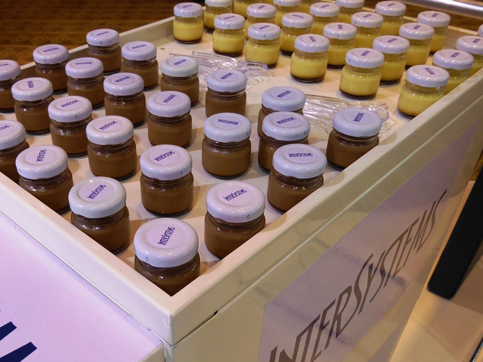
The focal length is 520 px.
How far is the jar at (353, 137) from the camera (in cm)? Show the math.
Edges: (344, 108), (343, 168)
Physical size ≈ 6.2 cm
Size in the image = √((344 − 343)² + (168 − 108)²) = 60 px
Depth = focal length × physical size / size in the image = 520 × 6.2 / 60 = 53.7 cm
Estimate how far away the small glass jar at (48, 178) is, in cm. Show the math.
Edges: (53, 145), (54, 210)
Physical size ≈ 6.0 cm
Size in the image = √((54 − 53)² + (210 − 145)²) = 65 px
Depth = focal length × physical size / size in the image = 520 × 6.0 / 65 = 48.0 cm
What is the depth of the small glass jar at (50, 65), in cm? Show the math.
Edges: (55, 44), (55, 92)
Physical size ≈ 6.3 cm
Size in the image = 92 − 44 = 48 px
Depth = focal length × physical size / size in the image = 520 × 6.3 / 48 = 68.2 cm
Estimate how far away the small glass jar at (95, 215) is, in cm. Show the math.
Edges: (108, 177), (108, 250)
Physical size ≈ 6.1 cm
Size in the image = 250 − 177 = 73 px
Depth = focal length × physical size / size in the image = 520 × 6.1 / 73 = 43.5 cm
